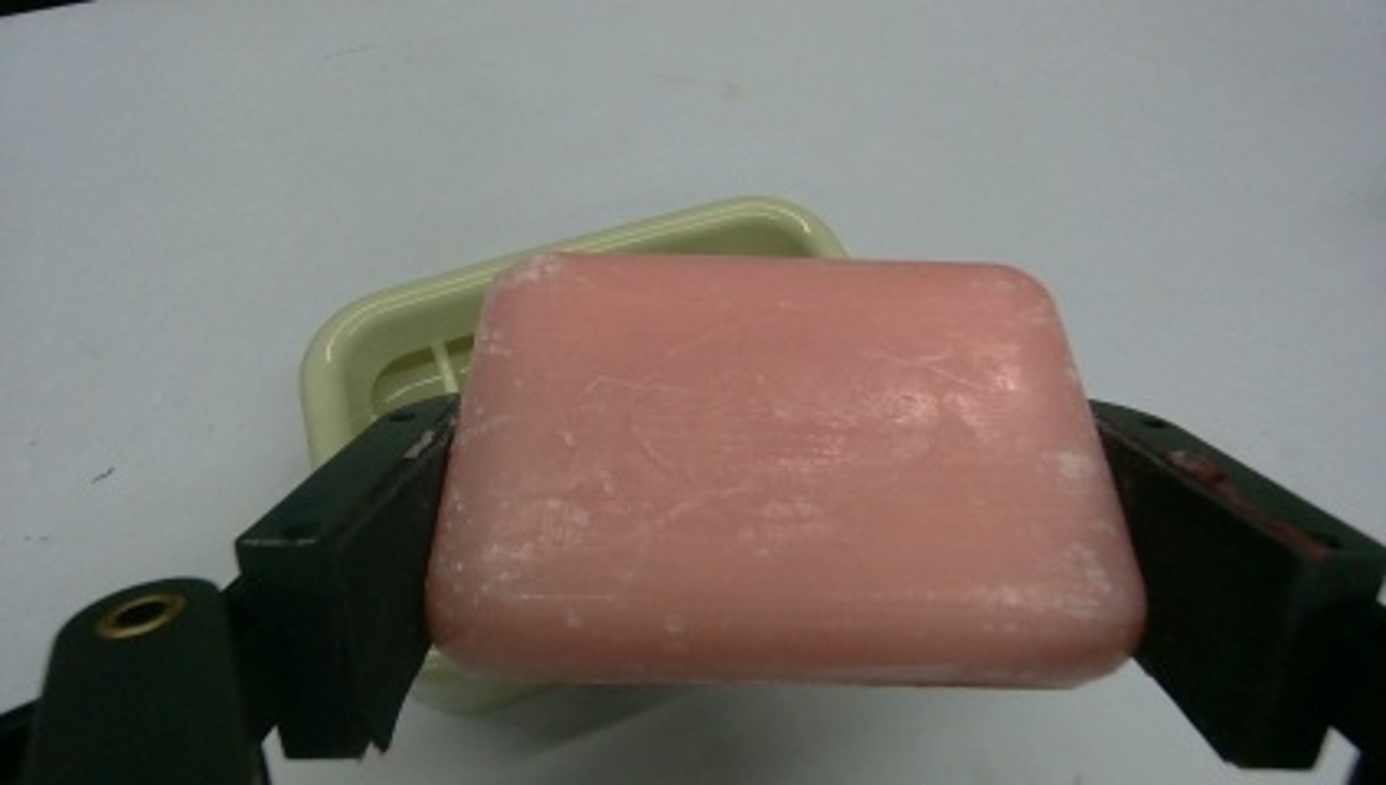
the pink soap bar grip opening ... 0.049 m
camera depth of the pink soap bar ... 0.074 m
the pink soap bar actual length ... 0.071 m
